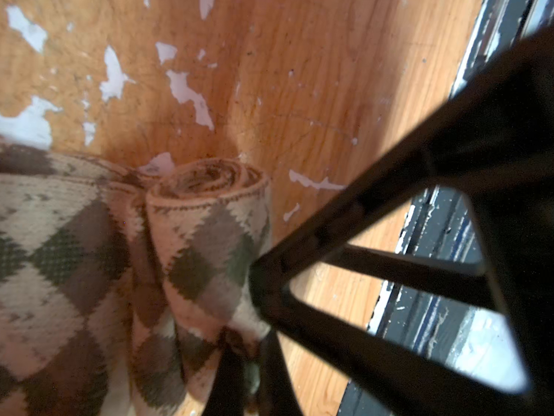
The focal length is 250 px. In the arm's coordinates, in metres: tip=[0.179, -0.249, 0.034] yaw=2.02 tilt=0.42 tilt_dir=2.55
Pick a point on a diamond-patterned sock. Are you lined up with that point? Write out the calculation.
Diamond-patterned sock: pixel (40, 244)
Where the gripper would land: (226, 293)
Gap right in the picture ≈ -0.059 m
Gap up in the picture ≈ 0.042 m
Picture right, in the arm's axes = (cos(yaw), sin(yaw)) = (cos(2.02), sin(2.02)) = (-0.434, 0.901)
Picture up, in the arm's axes = (-sin(yaw), cos(yaw)) = (-0.901, -0.434)
Move = gap right × picture right + gap up × picture up = -0.059 × (-0.434, 0.901) + 0.042 × (-0.901, -0.434) = (-0.012, -0.071) m
New position = tip + move = (0.179, -0.249) + (-0.012, -0.071) = (0.167, -0.320) m
Length of the move = √((-0.012)² + (-0.071)²) = 0.072 m
Lined up (within 0.02 m)? 0.072 ≥ 0.02, so no
